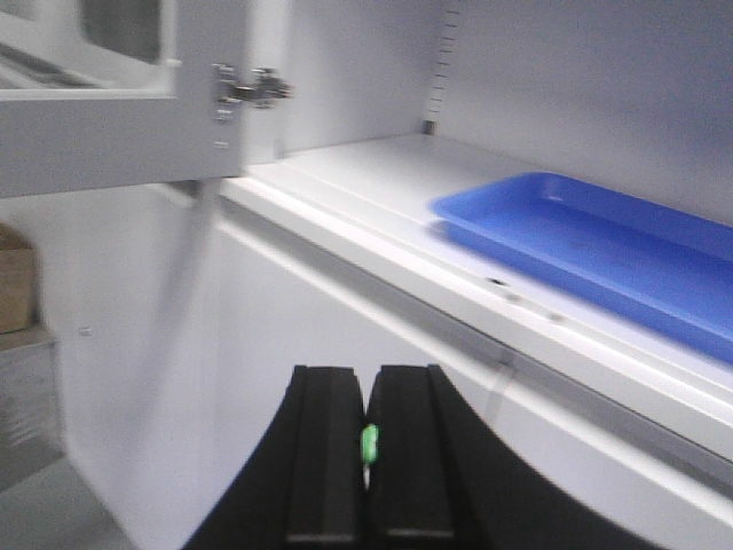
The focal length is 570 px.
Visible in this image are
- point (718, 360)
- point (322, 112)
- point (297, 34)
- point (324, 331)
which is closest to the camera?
point (718, 360)

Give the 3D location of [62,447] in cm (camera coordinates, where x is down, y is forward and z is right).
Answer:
(46.6, 138.6, -73.4)

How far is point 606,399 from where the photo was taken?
434 millimetres

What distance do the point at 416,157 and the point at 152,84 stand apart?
402 millimetres

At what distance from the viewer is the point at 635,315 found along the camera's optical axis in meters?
0.463

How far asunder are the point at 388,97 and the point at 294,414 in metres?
0.859

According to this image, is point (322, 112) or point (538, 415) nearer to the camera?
point (538, 415)

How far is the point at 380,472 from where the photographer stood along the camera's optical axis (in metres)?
0.086

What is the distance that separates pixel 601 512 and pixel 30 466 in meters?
1.371

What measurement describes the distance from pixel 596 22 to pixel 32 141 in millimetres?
712

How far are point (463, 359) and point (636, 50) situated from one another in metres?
0.523

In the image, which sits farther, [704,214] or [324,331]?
[704,214]

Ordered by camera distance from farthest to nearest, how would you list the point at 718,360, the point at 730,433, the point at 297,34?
1. the point at 297,34
2. the point at 718,360
3. the point at 730,433

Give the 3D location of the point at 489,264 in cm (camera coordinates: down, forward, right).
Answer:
(0.8, 54.3, 11.9)

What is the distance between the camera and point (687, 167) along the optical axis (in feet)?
2.480

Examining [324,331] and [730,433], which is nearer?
[730,433]

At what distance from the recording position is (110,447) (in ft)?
3.811

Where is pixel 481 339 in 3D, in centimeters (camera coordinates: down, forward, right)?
(7.4, 50.0, 10.3)

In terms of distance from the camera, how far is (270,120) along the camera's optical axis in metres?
0.714

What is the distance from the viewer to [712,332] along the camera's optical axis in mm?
413

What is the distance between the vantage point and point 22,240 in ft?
3.992

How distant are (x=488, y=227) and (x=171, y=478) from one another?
0.712m

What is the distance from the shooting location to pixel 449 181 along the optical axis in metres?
0.779
